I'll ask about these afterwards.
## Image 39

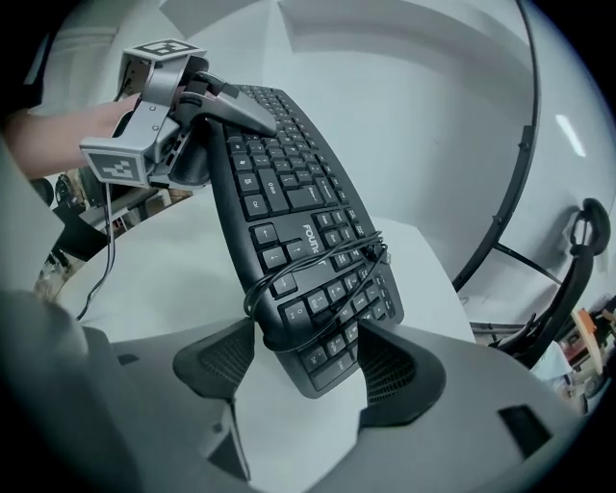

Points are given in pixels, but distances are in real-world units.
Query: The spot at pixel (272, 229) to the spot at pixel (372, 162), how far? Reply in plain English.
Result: ~54.7 cm
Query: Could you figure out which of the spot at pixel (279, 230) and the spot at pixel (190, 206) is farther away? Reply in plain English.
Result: The spot at pixel (190, 206), I'd say.
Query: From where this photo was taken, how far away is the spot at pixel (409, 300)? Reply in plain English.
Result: Estimated at 19.5 cm.
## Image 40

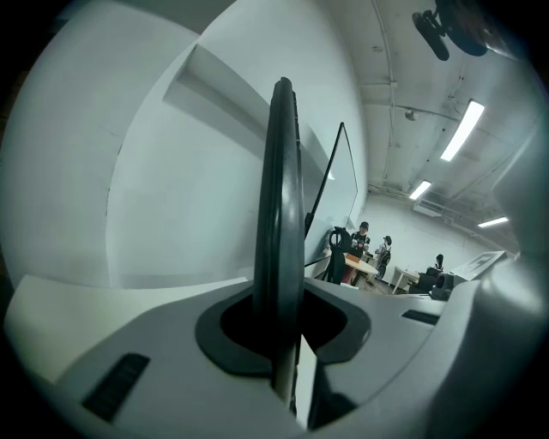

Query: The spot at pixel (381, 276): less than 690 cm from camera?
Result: Yes.
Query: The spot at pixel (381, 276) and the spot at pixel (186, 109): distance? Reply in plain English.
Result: Straight line: 519.7 cm.
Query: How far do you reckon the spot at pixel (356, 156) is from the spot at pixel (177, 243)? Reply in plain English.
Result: Looks like 220.5 cm.
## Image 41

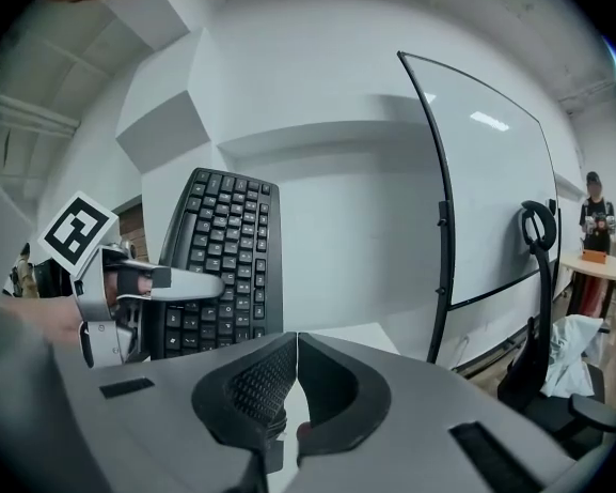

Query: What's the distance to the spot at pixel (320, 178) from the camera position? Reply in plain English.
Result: Its depth is about 65.3 cm.
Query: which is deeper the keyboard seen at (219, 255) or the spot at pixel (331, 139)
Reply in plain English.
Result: The spot at pixel (331, 139) is more distant.
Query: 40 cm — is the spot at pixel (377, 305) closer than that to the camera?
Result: No.
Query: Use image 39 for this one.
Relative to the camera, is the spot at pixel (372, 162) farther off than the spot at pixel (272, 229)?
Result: Yes.
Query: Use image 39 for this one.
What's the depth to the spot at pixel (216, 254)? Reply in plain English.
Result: Close to 24.2 cm.
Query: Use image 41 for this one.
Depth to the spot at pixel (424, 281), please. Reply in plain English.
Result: I'd estimate 67.9 cm.
